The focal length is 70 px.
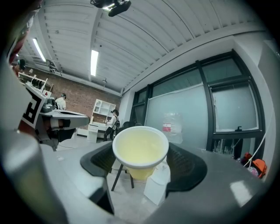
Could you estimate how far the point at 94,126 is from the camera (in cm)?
212.8

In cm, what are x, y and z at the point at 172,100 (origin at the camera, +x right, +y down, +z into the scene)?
(72.7, -24.6, 147.6)

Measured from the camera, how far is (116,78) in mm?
2592

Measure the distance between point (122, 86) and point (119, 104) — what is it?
3.307 feet

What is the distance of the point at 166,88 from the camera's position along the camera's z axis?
5.971 feet

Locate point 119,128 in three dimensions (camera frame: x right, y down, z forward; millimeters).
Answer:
(-430, 357, 1245)

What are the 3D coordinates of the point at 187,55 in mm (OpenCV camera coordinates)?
(971, -1163, 980)

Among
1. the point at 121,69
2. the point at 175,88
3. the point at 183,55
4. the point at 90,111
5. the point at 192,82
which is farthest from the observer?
the point at 90,111

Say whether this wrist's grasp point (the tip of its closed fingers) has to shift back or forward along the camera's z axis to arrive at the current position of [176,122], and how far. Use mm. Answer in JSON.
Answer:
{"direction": "forward", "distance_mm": 587}

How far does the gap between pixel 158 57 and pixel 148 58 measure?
10.46 inches

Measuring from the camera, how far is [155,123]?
1.726 metres

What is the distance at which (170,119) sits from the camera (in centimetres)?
73.2

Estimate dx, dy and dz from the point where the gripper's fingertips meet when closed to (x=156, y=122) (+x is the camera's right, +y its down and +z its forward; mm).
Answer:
(413, 251, 1598)

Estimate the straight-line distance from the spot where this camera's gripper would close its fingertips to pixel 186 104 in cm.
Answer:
141.8

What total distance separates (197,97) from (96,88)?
393.5 centimetres

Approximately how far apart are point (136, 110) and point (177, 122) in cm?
220.9

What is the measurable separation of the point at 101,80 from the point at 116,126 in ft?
7.706

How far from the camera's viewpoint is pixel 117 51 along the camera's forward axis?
4.450 feet

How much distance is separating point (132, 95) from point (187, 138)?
2588 mm

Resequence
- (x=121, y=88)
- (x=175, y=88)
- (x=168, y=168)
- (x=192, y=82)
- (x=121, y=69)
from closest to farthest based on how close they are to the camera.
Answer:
1. (x=168, y=168)
2. (x=192, y=82)
3. (x=175, y=88)
4. (x=121, y=69)
5. (x=121, y=88)

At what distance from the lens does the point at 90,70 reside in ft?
5.428

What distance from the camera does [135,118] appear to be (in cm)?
275.5

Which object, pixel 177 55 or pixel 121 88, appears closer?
pixel 177 55

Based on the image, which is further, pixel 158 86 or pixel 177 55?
pixel 158 86

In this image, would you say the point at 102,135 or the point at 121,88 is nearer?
the point at 102,135

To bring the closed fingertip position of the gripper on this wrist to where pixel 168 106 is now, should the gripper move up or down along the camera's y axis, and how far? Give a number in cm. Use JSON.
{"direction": "up", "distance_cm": 14.4}

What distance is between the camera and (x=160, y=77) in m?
1.855
